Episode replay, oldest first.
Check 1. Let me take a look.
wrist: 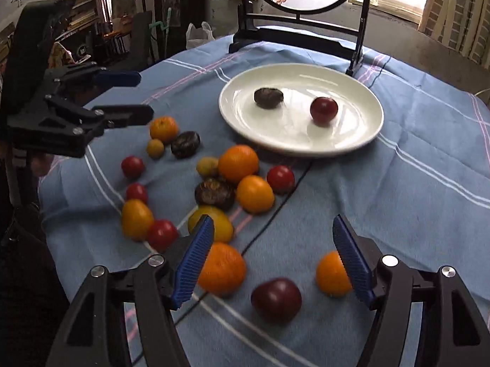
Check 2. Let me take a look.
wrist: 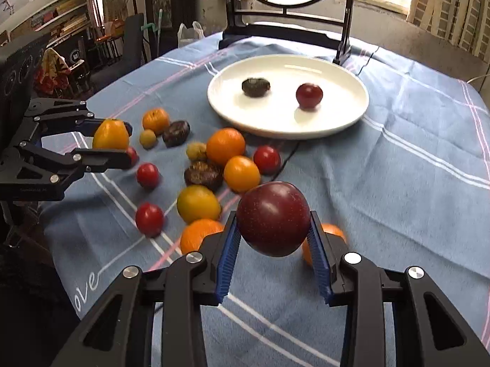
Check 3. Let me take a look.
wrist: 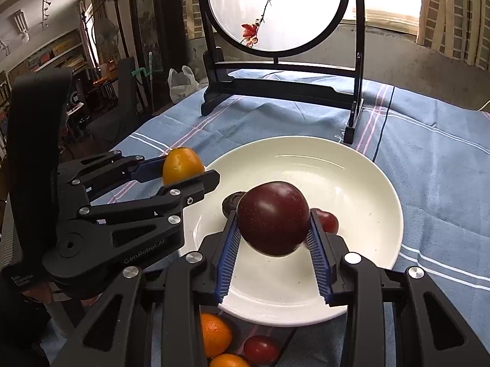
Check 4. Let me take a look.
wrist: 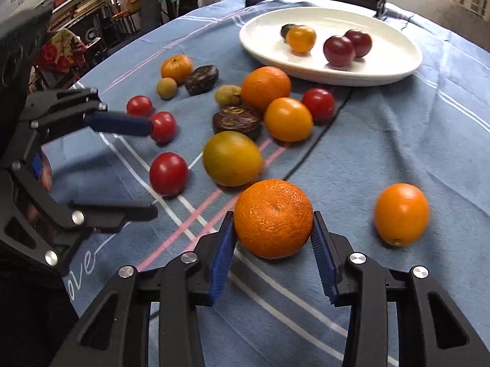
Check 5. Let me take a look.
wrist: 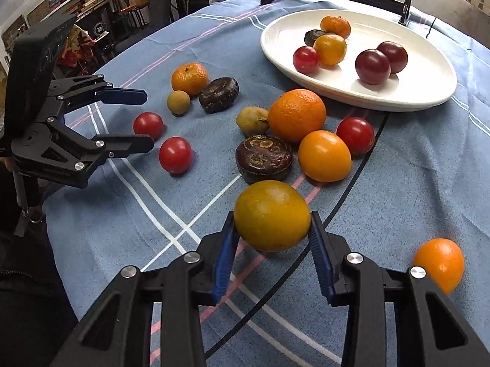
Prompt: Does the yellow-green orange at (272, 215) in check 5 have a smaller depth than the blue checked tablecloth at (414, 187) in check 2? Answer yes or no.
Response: Yes.

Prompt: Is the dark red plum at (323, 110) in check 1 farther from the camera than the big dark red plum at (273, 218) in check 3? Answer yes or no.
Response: Yes.

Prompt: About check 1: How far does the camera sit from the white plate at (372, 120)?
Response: 0.303 m.

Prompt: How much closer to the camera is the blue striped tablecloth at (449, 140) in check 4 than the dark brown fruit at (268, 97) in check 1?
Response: 0.154 m.

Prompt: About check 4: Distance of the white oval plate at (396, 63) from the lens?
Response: 0.239 m.

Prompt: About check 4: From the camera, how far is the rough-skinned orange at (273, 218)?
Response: 0.102 m.

